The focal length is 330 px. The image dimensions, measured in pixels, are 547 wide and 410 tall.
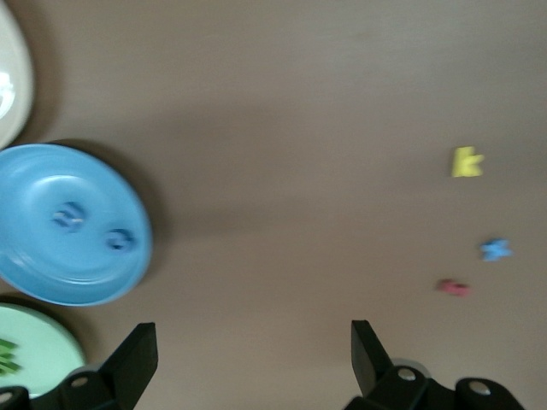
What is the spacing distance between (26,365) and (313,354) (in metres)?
0.399

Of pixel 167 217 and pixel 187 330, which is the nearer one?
pixel 167 217

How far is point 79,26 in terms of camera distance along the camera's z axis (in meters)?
0.318

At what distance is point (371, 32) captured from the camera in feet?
1.047

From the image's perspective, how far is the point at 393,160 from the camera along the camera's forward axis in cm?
36.4

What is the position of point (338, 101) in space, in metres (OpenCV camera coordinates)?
(0.066, -0.109, 0.342)

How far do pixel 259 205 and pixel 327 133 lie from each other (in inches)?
4.36

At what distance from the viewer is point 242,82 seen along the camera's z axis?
1.102 feet

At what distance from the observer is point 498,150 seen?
36.0cm

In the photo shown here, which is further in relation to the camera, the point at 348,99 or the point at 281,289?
the point at 281,289

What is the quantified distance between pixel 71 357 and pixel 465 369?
1.796ft

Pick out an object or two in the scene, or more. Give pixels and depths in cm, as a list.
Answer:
- blue plate (137, 256): 38.8 cm
- yellow letter (467, 162): 35.7 cm

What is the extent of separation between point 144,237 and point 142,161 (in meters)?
0.087

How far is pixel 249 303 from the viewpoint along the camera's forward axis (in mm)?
431

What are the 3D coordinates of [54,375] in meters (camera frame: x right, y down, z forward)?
(-0.310, 0.237, 0.459)

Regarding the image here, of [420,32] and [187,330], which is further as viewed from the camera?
[187,330]

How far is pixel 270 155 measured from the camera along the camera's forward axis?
36.2cm

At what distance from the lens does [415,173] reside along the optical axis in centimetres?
36.9
